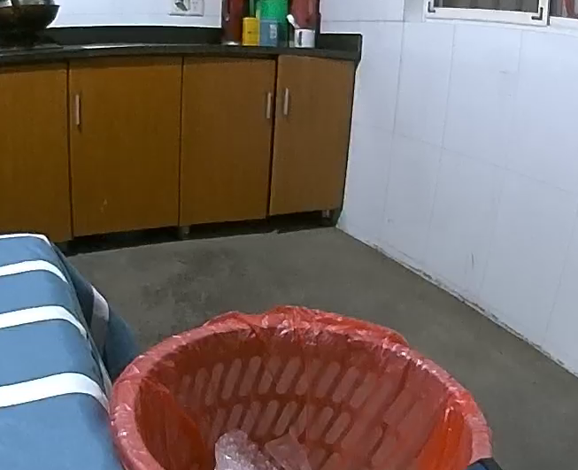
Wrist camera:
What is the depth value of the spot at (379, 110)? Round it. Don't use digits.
two hundred nineteen centimetres

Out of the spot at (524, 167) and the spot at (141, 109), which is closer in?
the spot at (524, 167)

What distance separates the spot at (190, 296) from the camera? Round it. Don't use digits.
one hundred seventy-two centimetres

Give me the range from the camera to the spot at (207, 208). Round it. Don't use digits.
two hundred seventeen centimetres

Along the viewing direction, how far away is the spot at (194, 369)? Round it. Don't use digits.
forty-seven centimetres

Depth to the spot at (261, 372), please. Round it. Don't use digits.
fifty-one centimetres

